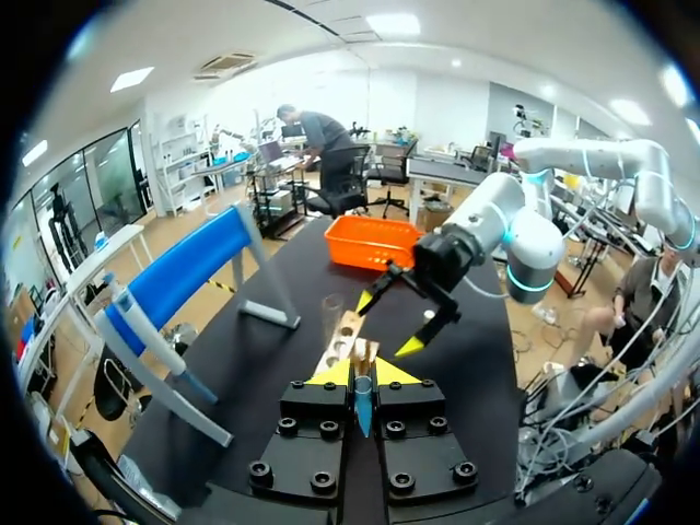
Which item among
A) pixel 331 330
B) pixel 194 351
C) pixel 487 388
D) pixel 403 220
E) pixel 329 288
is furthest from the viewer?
pixel 403 220

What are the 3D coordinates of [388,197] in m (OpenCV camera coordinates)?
(0.335, -0.941, 2.738)

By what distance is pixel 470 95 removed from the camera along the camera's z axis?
336.1 cm

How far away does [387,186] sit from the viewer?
354.4cm

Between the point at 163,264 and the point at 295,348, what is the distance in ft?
0.975

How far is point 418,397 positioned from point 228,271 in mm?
2174

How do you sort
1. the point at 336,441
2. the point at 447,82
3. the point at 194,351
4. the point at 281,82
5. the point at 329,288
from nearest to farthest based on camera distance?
1. the point at 336,441
2. the point at 194,351
3. the point at 329,288
4. the point at 447,82
5. the point at 281,82

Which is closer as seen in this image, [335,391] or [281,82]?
[335,391]

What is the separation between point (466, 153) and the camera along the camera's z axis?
392.0cm

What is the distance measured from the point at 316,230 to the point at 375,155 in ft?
11.631

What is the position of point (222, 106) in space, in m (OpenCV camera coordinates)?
(-3.003, -3.622, 3.349)

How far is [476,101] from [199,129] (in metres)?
5.669

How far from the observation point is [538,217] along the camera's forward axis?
0.996 ft

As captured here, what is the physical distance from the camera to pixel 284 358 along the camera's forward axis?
413 mm

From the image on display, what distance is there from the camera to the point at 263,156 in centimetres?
186.0

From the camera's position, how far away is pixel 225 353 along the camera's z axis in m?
0.404

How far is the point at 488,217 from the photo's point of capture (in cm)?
32.5

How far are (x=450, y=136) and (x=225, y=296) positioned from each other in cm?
492.8

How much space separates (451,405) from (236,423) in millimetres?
372

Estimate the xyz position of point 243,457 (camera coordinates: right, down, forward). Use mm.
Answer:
(-187, 291, 245)

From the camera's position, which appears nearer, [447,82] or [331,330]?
[331,330]

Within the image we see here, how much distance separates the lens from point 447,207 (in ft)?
7.485

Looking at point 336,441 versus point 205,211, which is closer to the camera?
point 336,441
